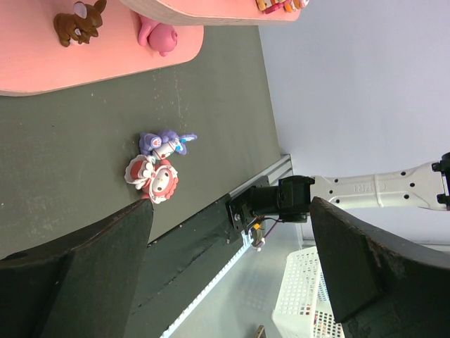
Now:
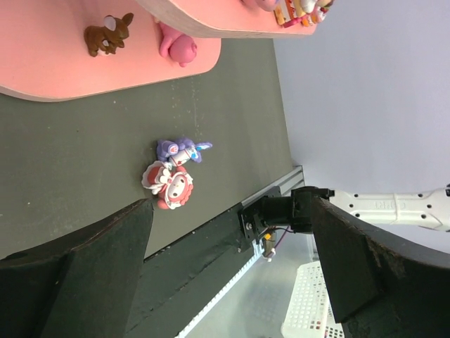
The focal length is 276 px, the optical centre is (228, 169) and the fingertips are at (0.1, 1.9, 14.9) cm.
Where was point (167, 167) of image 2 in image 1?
[151, 161]
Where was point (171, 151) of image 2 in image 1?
[154, 145]
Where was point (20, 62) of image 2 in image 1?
out of view
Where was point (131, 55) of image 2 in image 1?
[106, 44]
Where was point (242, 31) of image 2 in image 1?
[220, 18]
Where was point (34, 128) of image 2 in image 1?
[3, 125]
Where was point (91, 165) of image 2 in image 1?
[69, 162]
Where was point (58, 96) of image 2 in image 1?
[27, 89]
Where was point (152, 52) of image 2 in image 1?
[129, 41]
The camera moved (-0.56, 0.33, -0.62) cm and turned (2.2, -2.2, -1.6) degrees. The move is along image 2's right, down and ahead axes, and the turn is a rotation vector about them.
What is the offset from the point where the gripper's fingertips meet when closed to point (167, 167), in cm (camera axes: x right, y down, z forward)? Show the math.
Same point in image 1: (151, 161)
Lens distortion: small
Without the rotation = (151, 161) rotated by (-2.2, 2.2, 1.6) degrees = (162, 170)
Shift in x = 162 - 167 = -5 px, too small to triangulate
Depth by eye ≈ 34.9 cm
Right of the camera = (x - centre x) * depth / focal length = (167 - 228) * 34.9 / 276 = -7.7 cm
Down from the camera = (y - centre y) * depth / focal length = (167 - 169) * 34.9 / 276 = -0.3 cm
From the fingertips = (right, down, depth) - fingertips = (-7.7, -0.3, 34.9) - (0.1, 1.9, 14.9) = (-7.8, -2.2, 20.0) cm
Would the fingertips close on that exact spot? no
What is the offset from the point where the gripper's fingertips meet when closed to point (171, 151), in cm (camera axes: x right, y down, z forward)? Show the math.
Same point in image 1: (154, 145)
Lens distortion: small
Without the rotation = (154, 145) rotated by (-2.2, 2.2, 1.6) degrees = (166, 154)
Shift in x = 166 - 171 = -5 px, too small to triangulate
Depth by eye ≈ 34.5 cm
Right of the camera = (x - centre x) * depth / focal length = (171 - 228) * 34.5 / 276 = -7.1 cm
Down from the camera = (y - centre y) * depth / focal length = (151 - 169) * 34.5 / 276 = -2.2 cm
From the fingertips = (right, down, depth) - fingertips = (-7.1, -2.2, 34.5) - (0.1, 1.9, 14.9) = (-7.2, -4.1, 19.6) cm
Would the fingertips close on that exact spot? no
